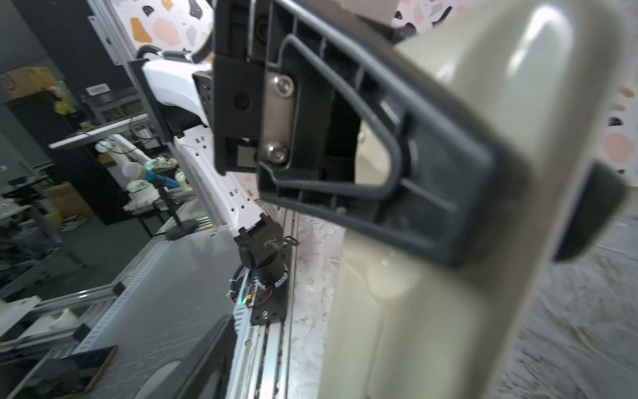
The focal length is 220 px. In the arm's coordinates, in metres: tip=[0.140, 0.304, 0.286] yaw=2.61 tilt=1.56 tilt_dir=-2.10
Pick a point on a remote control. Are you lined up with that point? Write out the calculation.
Remote control: pixel (397, 311)
Going straight down, the gripper lands: below the image
Gap right in the image ≈ 0.028 m
Gap up in the image ≈ -0.030 m (as if seen from straight overhead; perspective puts the point's pixel above the landing spot)
Image right, in the arm's axes = (cos(yaw), sin(yaw)) = (cos(2.61), sin(2.61)) = (-0.862, 0.507)
Image up, in the arm's axes = (-sin(yaw), cos(yaw)) = (-0.507, -0.862)
Move = gap right × image right + gap up × image up = 0.028 × (-0.862, 0.507) + (-0.030) × (-0.507, -0.862) = (-0.009, 0.040) m
Goal = tip + move = (0.140, 0.304) + (-0.009, 0.040) = (0.131, 0.344) m
Length of the move = √((-0.009)² + 0.040²) = 0.041 m
Lined up (within 0.02 m)? 0.041 ≥ 0.02, so no
